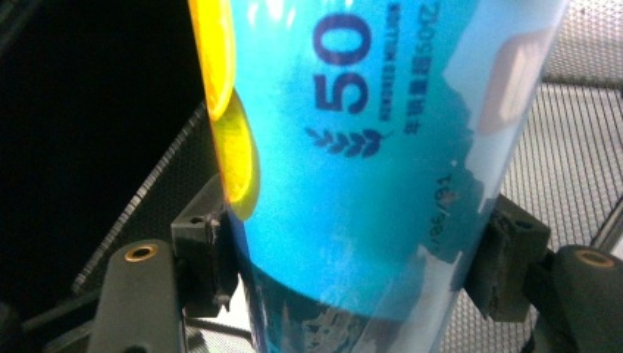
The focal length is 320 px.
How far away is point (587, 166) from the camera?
185 millimetres

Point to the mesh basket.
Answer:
[573, 111]

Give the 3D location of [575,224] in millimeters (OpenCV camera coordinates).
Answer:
(146, 27, 175)

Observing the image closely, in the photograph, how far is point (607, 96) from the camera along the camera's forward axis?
0.20m

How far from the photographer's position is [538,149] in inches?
8.08

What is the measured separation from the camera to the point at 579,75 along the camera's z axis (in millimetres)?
210

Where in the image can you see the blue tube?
(353,147)

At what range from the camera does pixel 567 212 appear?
0.589 feet

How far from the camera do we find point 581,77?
8.23 inches

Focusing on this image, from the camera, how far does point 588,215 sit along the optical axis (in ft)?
0.57

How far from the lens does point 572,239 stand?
0.566ft
